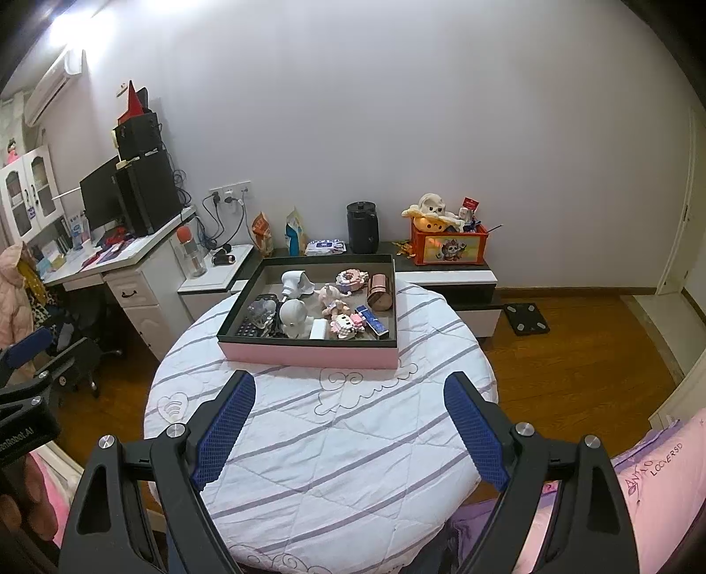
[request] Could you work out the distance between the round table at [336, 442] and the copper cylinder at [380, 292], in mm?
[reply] 257 millimeters
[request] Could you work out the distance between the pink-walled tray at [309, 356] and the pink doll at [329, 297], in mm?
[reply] 127 millimeters
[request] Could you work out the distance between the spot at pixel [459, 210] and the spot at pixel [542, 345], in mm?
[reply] 863 millimeters
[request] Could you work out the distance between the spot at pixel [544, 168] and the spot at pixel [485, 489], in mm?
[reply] 1503 millimeters
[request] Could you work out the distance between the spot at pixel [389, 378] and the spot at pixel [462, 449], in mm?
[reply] 146 millimeters
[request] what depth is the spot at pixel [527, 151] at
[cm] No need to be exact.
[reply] 98 centimeters
